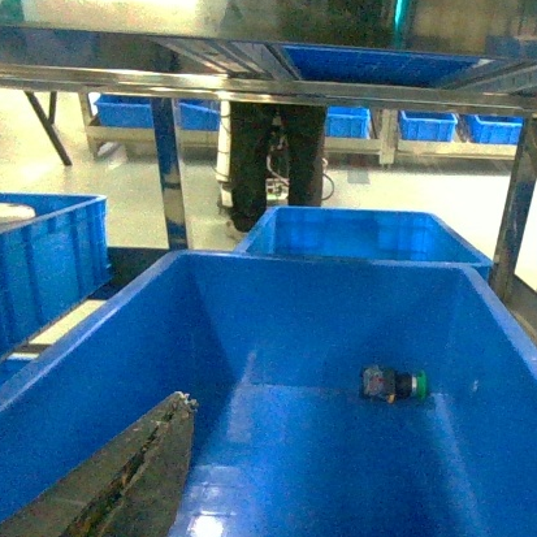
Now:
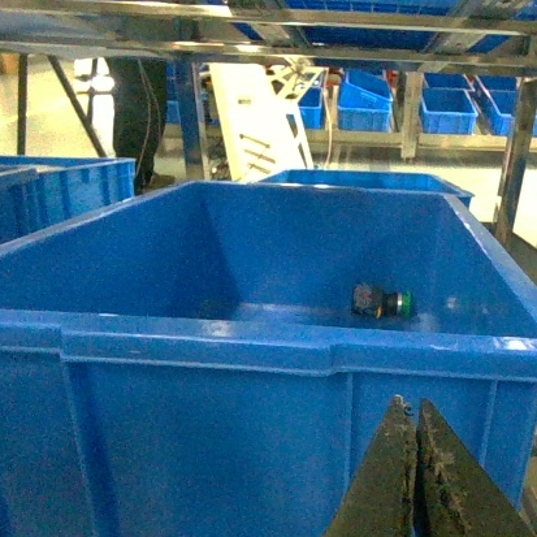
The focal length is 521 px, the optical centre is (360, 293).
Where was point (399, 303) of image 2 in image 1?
[414, 386]
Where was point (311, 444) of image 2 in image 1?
out of view
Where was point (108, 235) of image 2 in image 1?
[88, 362]
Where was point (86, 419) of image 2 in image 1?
out of view
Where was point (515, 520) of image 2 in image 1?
on the gripper
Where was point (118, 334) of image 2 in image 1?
out of view
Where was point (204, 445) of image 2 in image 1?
out of view
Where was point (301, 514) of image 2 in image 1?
out of view
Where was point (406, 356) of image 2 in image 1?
out of view
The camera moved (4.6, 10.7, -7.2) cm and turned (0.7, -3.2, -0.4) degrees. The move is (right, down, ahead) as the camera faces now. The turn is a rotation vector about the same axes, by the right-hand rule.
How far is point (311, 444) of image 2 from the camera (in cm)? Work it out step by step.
In image 1: out of view, so can't triangulate
Depth by eye ≈ 25.7 cm
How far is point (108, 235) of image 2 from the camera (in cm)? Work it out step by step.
In image 1: (88, 362)
Lens distortion: small
Without the rotation = (88, 362) rotated by (-0.7, 3.2, 0.4) degrees = (123, 365)
Disparity in y = 365 − 235 = 130 px
Pixels from centre = 365 − 293 = 72 px
Depth = (focal length × move down − pixels from centre × move ahead) ÷ disparity = (521 × 10.7 − 72 × (-7.2)) ÷ 130 = (5574.7 − (-518.4)) ÷ 130 = 6093.1 ÷ 130 = 46.9 cm
